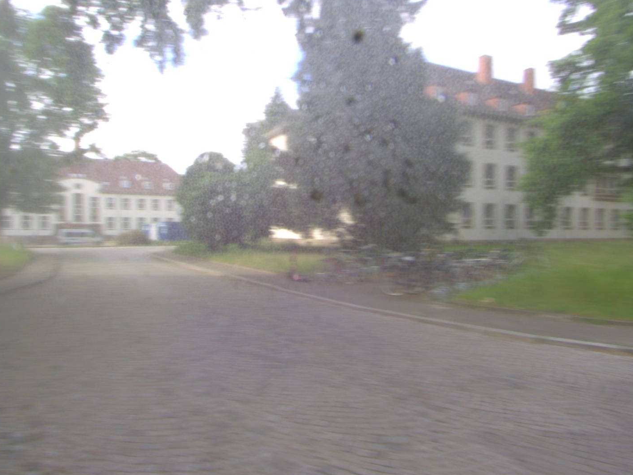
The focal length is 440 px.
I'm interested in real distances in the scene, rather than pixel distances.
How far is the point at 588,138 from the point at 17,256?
3136cm

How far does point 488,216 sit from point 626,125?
1502 cm

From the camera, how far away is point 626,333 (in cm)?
742

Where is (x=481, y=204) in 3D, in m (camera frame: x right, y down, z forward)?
(14.79, -2.87, 40.77)

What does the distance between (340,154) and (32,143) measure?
2492 cm

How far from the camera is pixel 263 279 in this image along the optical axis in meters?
15.3

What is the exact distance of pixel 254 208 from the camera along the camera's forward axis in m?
30.2

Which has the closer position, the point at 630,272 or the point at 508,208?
the point at 630,272

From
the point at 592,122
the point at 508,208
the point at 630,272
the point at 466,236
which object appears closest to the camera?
the point at 630,272

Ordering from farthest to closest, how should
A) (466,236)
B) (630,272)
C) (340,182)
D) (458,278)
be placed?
(466,236)
(340,182)
(458,278)
(630,272)

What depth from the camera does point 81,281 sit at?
14.3 metres

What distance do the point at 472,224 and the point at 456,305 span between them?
106 feet

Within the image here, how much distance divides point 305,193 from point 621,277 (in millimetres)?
13052

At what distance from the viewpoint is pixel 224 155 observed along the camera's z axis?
29526 mm

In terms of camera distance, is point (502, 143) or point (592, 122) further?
point (502, 143)

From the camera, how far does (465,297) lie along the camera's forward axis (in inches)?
396

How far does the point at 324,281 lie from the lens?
1443 centimetres

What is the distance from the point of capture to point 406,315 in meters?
8.84

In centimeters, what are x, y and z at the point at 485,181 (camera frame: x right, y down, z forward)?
(1511, -487, 4084)

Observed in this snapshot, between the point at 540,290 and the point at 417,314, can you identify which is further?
the point at 540,290

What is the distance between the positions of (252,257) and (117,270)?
6.30 metres

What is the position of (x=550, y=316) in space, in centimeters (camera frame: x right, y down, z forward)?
(435, 142, 861)

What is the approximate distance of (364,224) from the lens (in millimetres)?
24621
